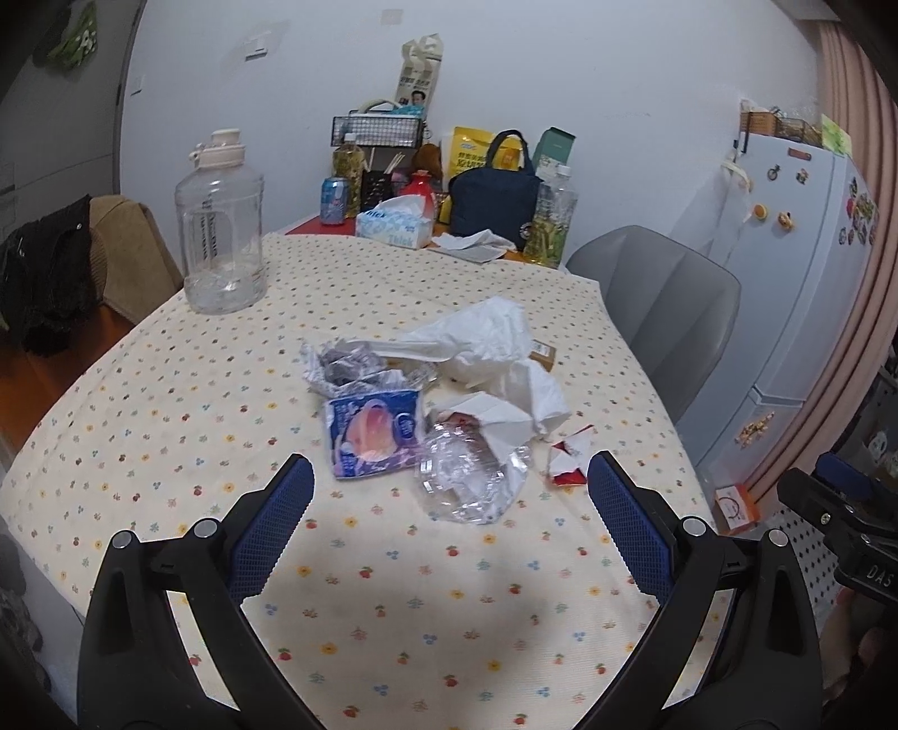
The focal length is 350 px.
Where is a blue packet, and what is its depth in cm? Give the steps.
Location: (375, 429)
Endpoints: (371, 393), (380, 472)
Span in pixels = sqrt((380 - 371)**2 + (472 - 393)**2) = 80 px
Physical span ~ 5.4 cm
Depth = focal length * physical span / span in pixels = 350 * 5.4 / 80 = 23.6 cm
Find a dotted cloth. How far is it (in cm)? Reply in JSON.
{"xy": [397, 619], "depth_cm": 14.7}
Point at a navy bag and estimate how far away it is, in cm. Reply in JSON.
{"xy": [491, 199], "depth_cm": 71.3}
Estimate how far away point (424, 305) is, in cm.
45.1
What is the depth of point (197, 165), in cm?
27.4
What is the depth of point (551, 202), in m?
0.640
